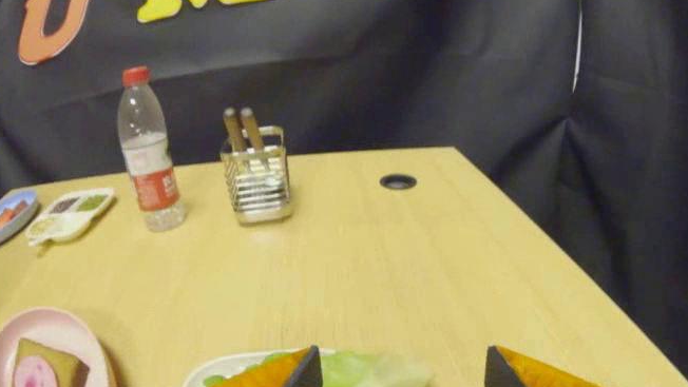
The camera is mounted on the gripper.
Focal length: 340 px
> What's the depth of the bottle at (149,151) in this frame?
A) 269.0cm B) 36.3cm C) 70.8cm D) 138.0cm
B
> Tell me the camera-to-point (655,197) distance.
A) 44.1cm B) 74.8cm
A
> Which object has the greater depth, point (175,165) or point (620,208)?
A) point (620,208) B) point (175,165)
B
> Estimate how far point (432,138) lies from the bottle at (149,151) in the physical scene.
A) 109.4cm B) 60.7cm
B
